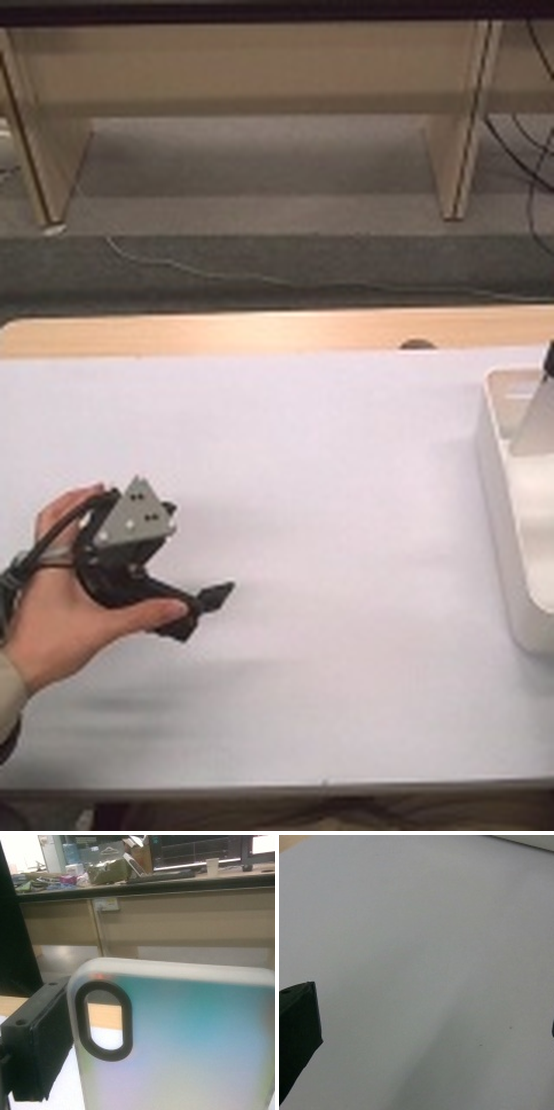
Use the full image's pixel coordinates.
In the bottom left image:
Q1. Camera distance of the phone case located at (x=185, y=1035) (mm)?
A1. 75 millimetres

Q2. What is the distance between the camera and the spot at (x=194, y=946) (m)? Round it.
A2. 1.63 metres

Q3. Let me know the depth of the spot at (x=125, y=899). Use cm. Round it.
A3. 162 centimetres

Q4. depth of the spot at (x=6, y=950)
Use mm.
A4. 1444 millimetres

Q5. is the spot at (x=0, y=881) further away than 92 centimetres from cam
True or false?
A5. True

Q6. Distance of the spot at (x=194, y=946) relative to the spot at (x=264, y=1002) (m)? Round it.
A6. 1.61 metres

